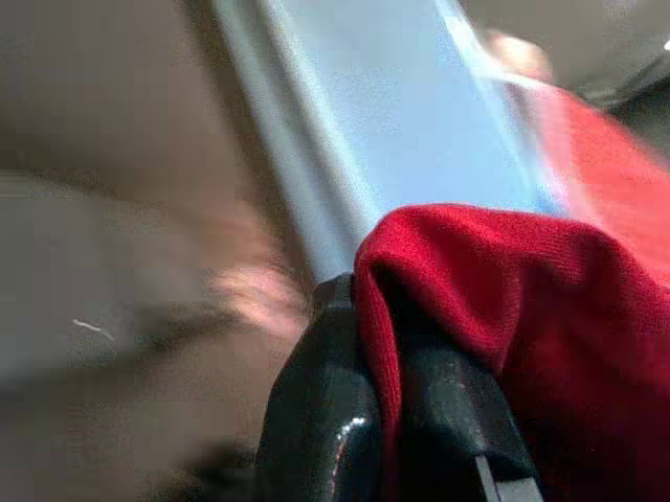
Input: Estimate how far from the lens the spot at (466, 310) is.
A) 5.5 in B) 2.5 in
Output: B) 2.5 in
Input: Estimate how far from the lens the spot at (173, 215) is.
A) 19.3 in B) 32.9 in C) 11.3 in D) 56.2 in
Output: B) 32.9 in
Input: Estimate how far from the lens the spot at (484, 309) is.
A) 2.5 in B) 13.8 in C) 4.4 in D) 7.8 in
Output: A) 2.5 in
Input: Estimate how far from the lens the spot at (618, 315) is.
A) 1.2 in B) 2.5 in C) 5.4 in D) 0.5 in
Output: B) 2.5 in
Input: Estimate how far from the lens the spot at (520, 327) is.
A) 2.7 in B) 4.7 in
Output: A) 2.7 in
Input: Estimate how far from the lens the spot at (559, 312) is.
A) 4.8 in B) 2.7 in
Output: B) 2.7 in
